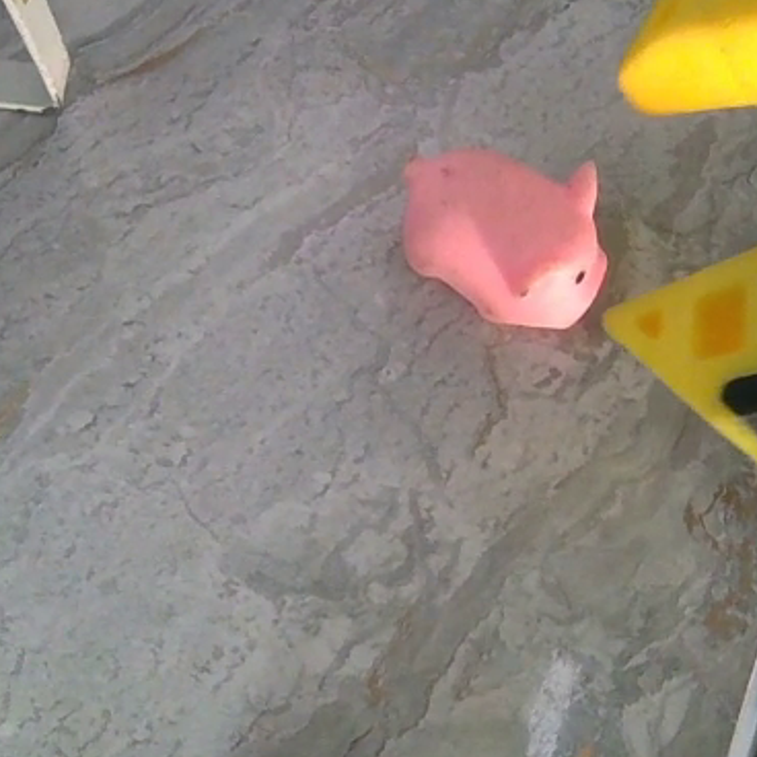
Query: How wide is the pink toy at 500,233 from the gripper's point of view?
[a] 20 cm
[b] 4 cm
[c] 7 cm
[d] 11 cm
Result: [b] 4 cm
